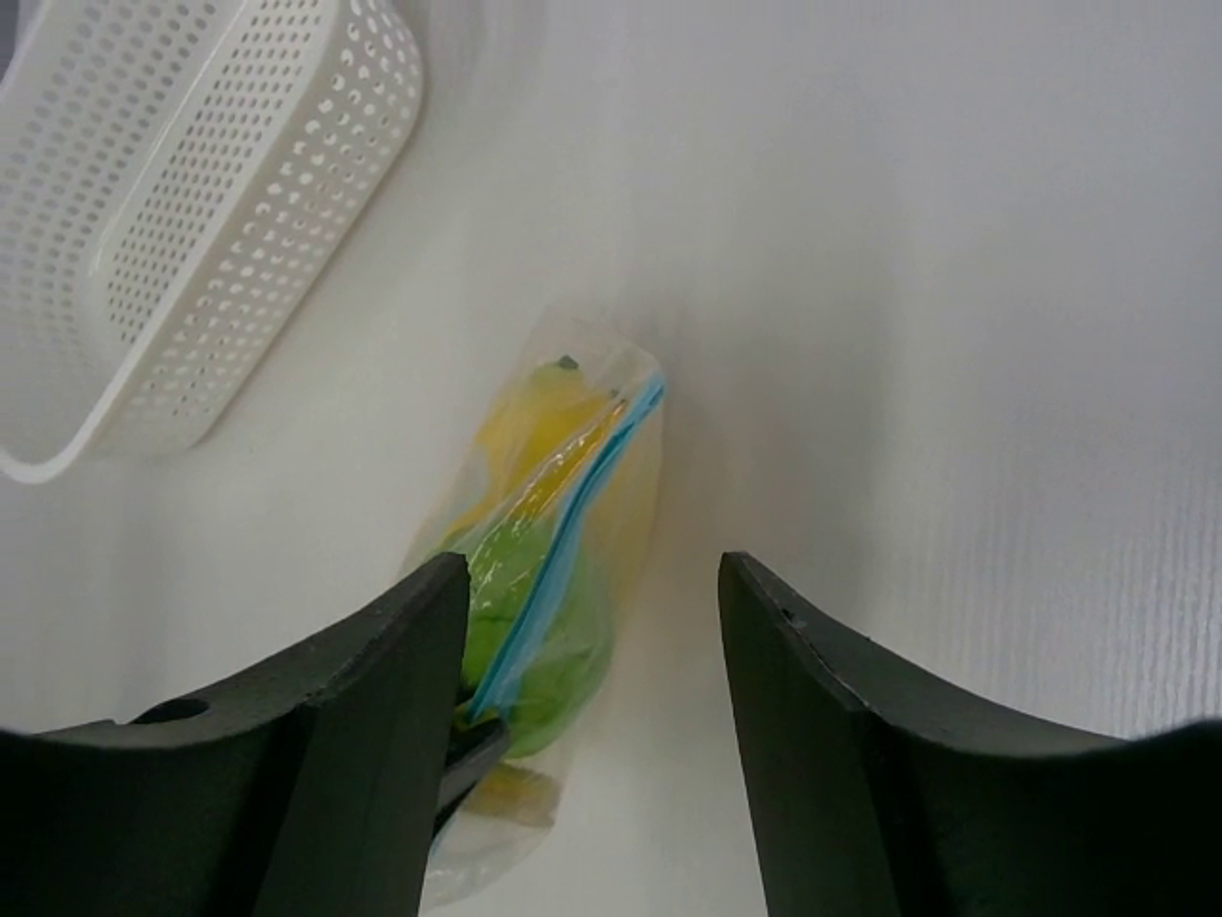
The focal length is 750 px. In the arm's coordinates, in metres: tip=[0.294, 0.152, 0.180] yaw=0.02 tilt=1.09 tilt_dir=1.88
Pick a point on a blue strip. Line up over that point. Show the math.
Blue strip: pixel (503, 679)
Going straight down, the gripper lands at: (794, 569)
Offset right in the picture ≈ -0.043 m
Offset up in the picture ≈ -0.028 m
Picture right, in the arm's axes = (cos(yaw), sin(yaw)) = (cos(0.02), sin(0.02)) = (1.000, 0.020)
Picture up, in the arm's axes = (-sin(yaw), cos(yaw)) = (-0.020, 1.000)
Move = offset right * picture right + offset up * picture up = -0.043 * (1.000, 0.020) + (-0.028) * (-0.020, 1.000) = (-0.042, -0.029) m
Goal = tip + move = (0.294, 0.152) + (-0.042, -0.029) = (0.252, 0.123) m
Distance to move = sqrt((-0.042)^2 + (-0.029)^2) = 0.051 m
Lined up already (within 0.02 m)? 0.051 >= 0.02, so no
